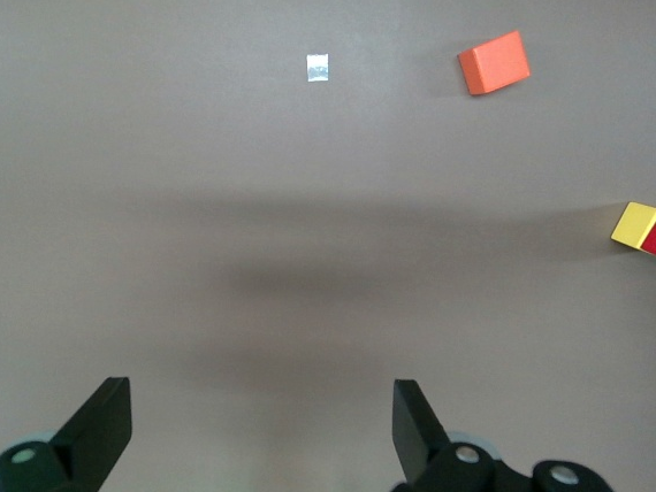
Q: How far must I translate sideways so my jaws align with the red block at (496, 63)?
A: right by 8.9 inches
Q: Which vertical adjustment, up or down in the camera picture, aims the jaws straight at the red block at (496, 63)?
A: up
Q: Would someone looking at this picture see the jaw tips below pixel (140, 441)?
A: no
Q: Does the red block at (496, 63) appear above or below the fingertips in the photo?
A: above
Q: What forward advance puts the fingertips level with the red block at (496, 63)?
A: 12.6 inches
